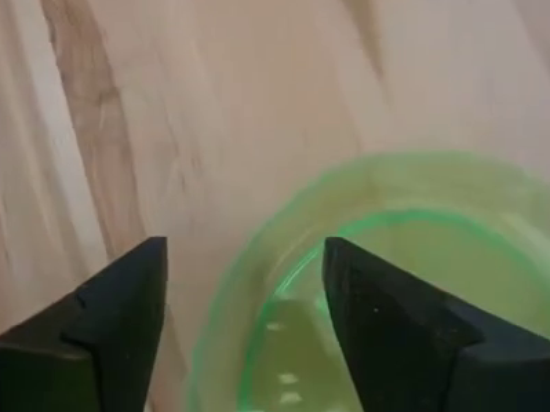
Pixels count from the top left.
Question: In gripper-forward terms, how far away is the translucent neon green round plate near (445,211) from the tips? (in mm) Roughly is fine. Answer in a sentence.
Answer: Counting only the direction the gripper points, the translucent neon green round plate is ahead of the jaw tips by 57 millimetres.

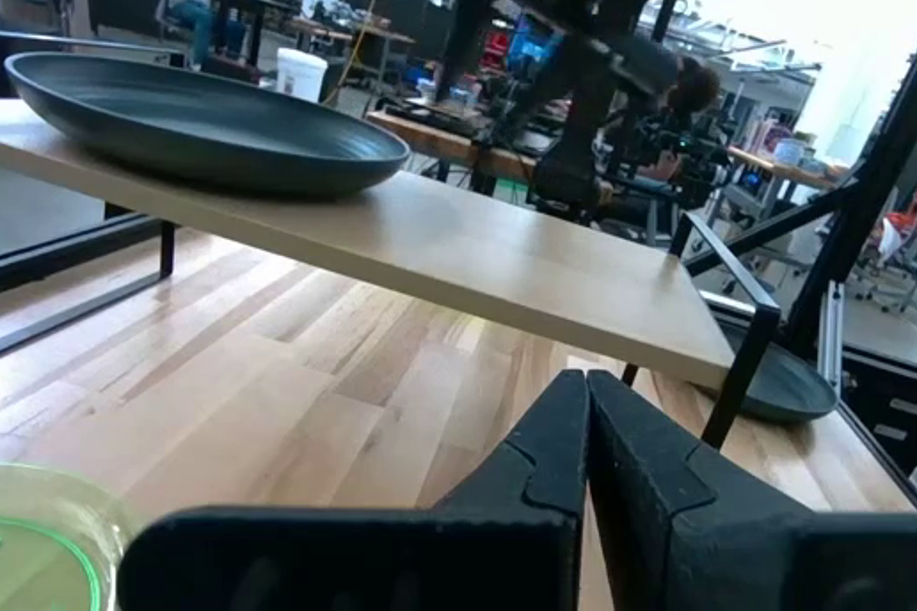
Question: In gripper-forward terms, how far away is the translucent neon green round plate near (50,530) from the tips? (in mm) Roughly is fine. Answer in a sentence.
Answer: Counting only the direction the gripper points, the translucent neon green round plate is ahead of the jaw tips by 106 millimetres.

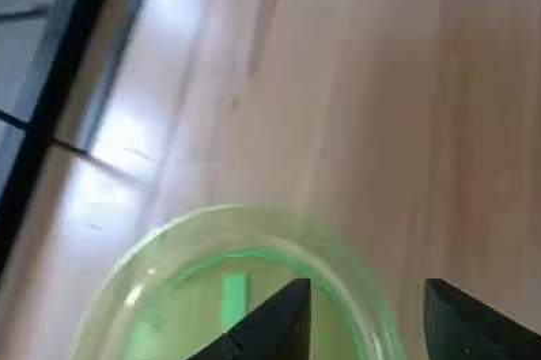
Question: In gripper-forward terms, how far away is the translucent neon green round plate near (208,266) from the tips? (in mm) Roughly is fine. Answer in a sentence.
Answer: Counting only the direction the gripper points, the translucent neon green round plate is ahead of the jaw tips by 96 millimetres.

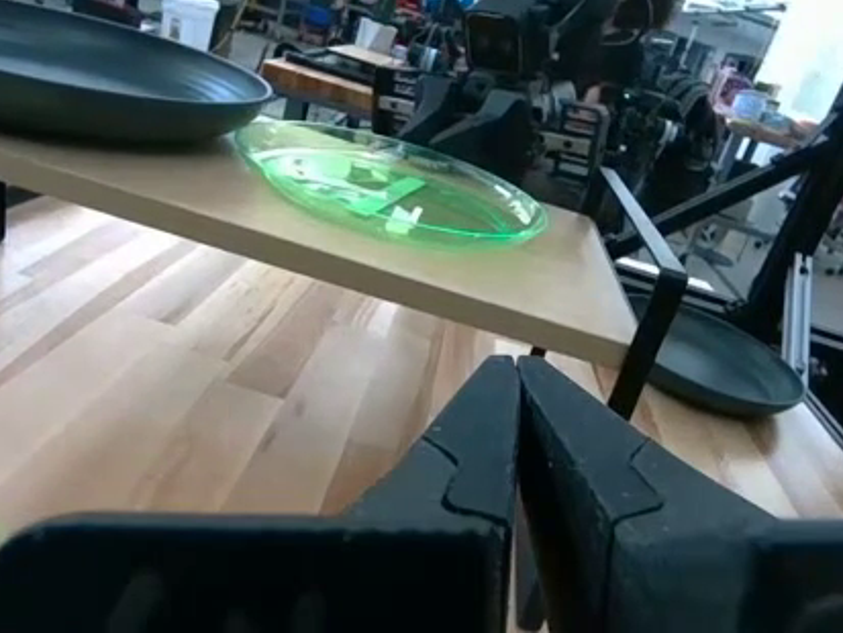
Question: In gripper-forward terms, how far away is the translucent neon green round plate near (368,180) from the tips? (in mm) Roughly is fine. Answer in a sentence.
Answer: Counting only the direction the gripper points, the translucent neon green round plate near (368,180) is ahead of the jaw tips by 229 millimetres.

